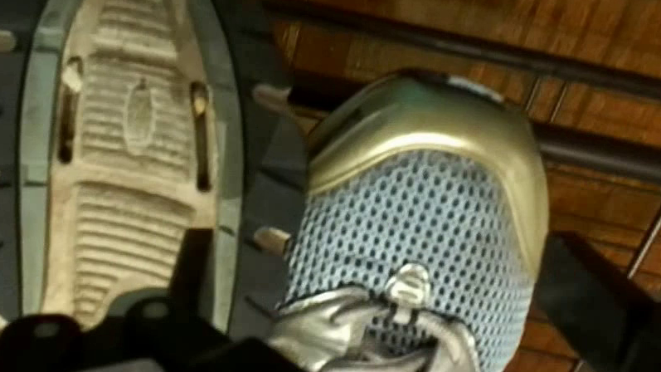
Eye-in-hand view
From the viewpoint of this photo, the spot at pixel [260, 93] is 18 centimetres away.
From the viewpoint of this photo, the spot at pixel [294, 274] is 20 centimetres away.
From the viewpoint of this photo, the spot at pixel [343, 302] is 20 centimetres away.
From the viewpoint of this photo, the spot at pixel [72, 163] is 16 centimetres away.
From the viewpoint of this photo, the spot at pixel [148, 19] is 17 centimetres away.
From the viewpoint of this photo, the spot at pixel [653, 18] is 52 centimetres away.
